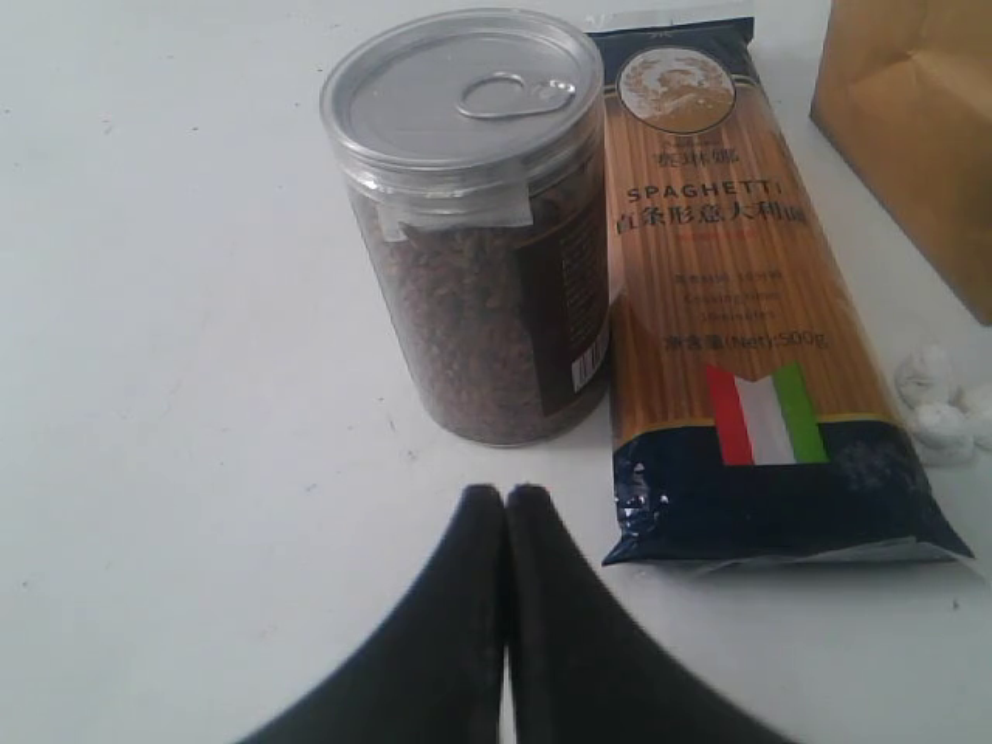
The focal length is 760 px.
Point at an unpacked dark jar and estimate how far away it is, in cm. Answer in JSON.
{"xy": [471, 233], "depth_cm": 19.0}
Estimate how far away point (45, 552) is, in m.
0.259
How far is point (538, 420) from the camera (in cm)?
25.3
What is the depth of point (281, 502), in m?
0.260
